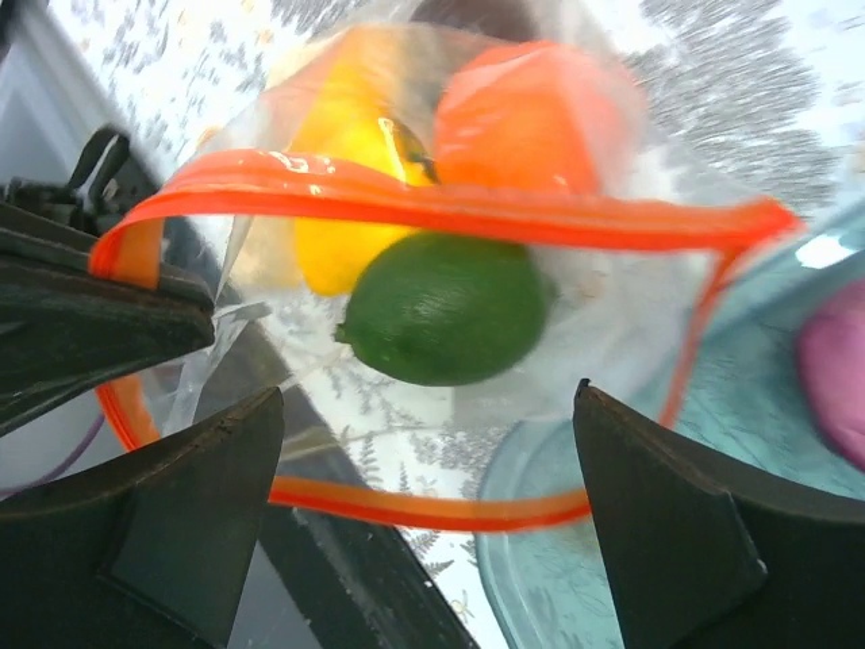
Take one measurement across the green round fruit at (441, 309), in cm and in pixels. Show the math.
Actual span ≈ 7.9 cm
Edge pixels: (350, 297), (544, 324)
Span in the image = sqrt((544 - 350)^2 + (324 - 297)^2) = 196 px
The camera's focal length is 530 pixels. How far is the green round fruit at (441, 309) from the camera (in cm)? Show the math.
Distance = focal length * actual span / span in the image = 530 * 7.9 / 196 = 21.4 cm
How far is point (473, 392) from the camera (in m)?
0.316
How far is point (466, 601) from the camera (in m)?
0.331
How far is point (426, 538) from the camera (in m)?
0.342
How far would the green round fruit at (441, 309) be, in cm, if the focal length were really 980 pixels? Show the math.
Distance = focal length * actual span / span in the image = 980 * 7.9 / 196 = 39.5 cm
